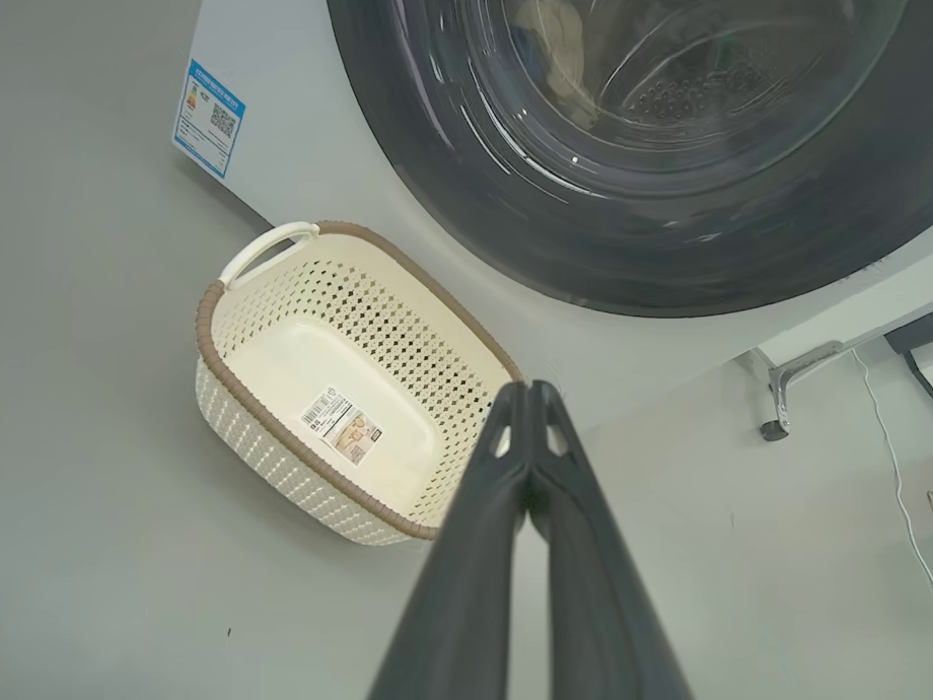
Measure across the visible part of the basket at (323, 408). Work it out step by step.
Physical size ≈ 24.2 cm
Edges: (264, 479), (432, 280)
Size in pixels = √((432 − 264)² + (479 − 280)²) = 260 px
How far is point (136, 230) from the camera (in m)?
0.499
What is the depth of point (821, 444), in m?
1.423
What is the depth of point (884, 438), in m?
1.881
